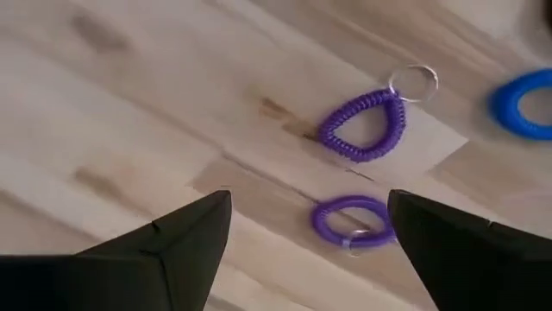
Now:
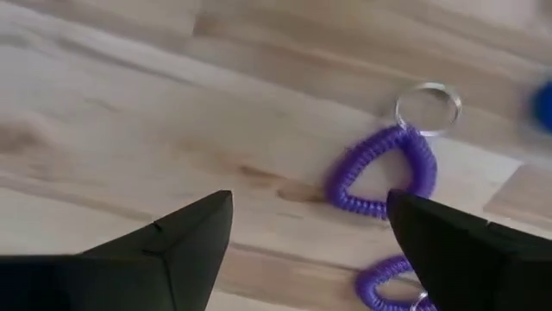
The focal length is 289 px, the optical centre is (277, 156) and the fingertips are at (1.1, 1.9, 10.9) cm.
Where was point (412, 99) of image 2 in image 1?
[405, 73]
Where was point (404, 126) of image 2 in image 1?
[392, 91]
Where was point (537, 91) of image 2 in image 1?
[495, 88]
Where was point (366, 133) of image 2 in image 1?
[364, 91]
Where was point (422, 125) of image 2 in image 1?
[405, 93]
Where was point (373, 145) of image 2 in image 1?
[365, 100]
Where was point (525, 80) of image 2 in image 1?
[494, 79]
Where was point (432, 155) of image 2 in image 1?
[405, 116]
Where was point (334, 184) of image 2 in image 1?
[325, 124]
